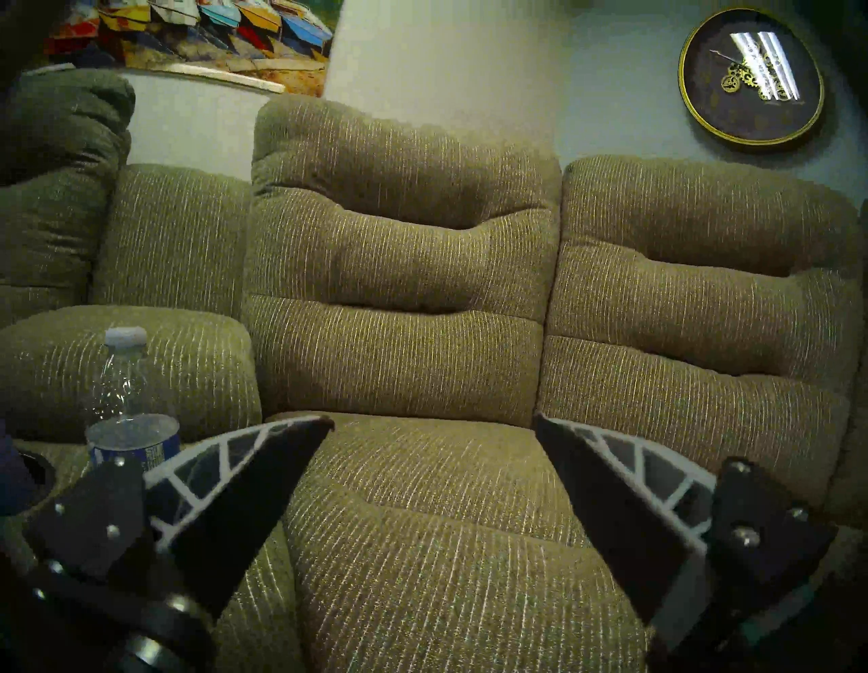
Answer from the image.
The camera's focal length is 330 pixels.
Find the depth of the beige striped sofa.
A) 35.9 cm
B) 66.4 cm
B
